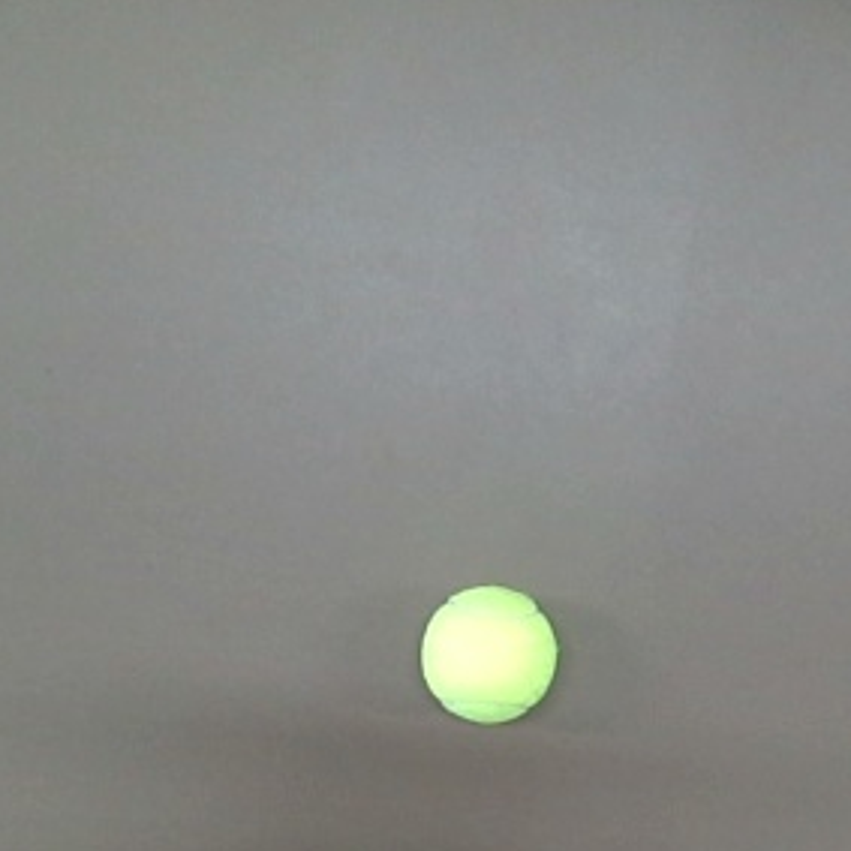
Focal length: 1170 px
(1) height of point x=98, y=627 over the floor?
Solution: 0.0 inches.
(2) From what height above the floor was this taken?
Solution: 23.3 inches.
